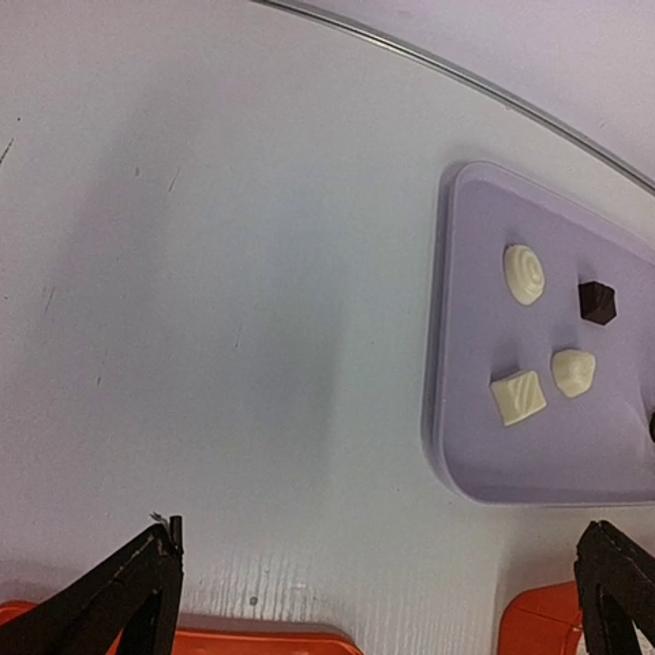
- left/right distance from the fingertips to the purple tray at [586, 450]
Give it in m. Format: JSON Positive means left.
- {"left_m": -0.137}
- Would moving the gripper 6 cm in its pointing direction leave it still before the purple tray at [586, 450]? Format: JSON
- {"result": true}
